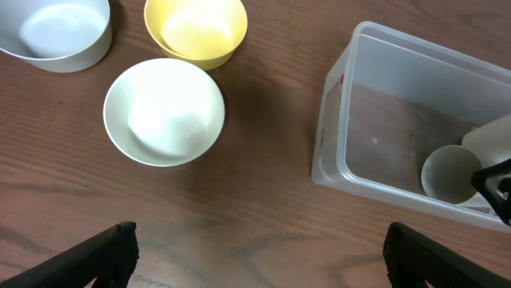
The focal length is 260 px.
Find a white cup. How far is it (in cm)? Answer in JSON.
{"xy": [164, 109], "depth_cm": 30.9}
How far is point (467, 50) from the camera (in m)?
0.452
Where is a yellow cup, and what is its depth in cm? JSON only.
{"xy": [196, 27], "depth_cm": 35.1}
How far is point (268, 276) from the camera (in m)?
0.289
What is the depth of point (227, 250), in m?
0.287
